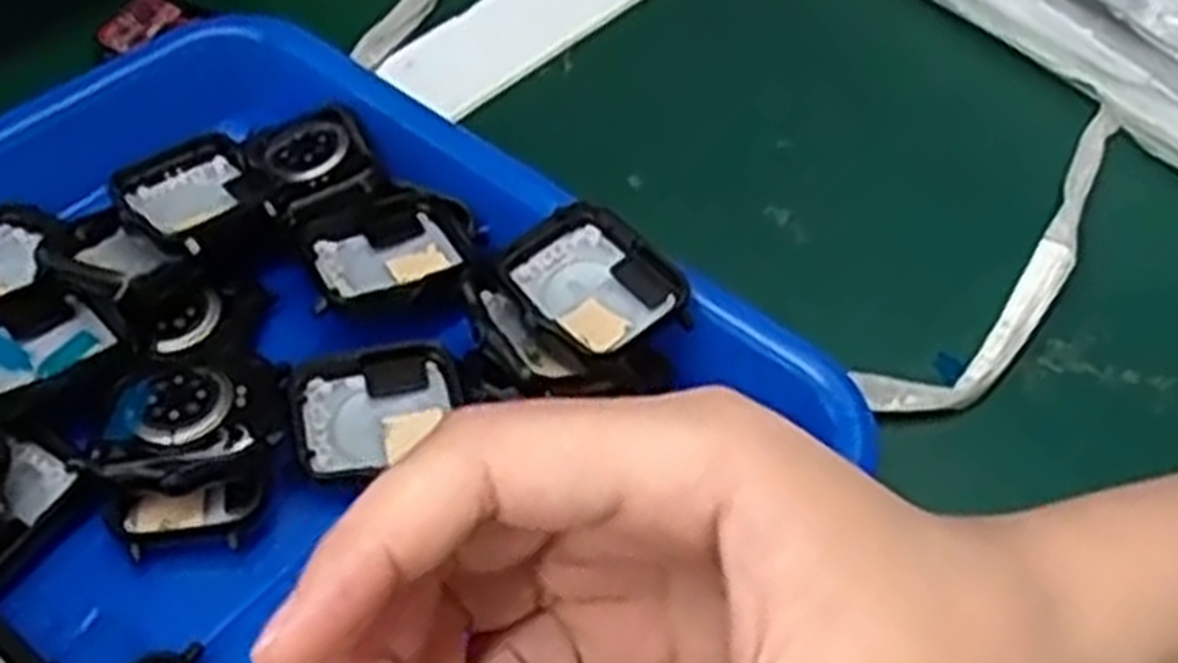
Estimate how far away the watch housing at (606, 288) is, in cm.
31.2
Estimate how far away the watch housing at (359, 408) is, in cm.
30.6
